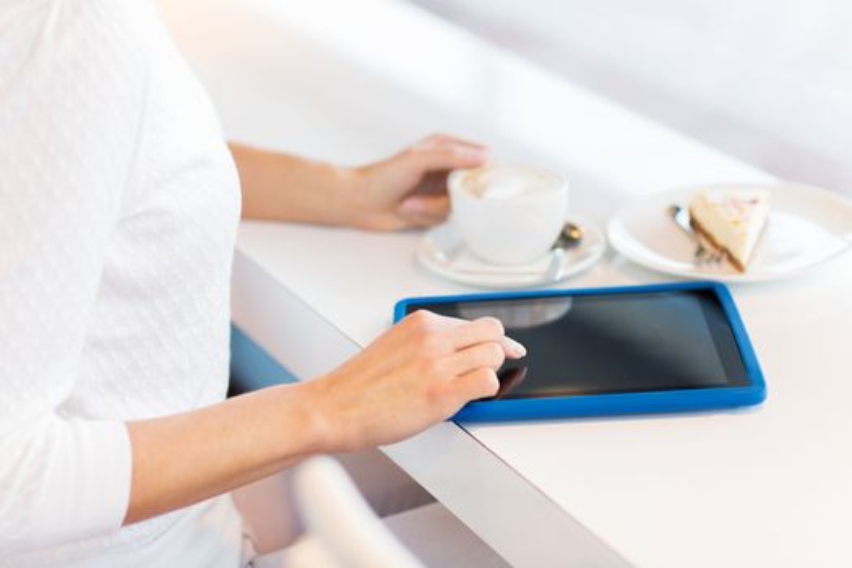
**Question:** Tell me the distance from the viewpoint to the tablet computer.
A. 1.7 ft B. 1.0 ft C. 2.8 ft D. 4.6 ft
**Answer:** D

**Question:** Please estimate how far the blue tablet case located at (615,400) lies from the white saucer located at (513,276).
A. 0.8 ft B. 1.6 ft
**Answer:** A

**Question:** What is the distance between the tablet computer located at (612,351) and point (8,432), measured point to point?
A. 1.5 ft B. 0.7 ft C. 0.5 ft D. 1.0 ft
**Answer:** A

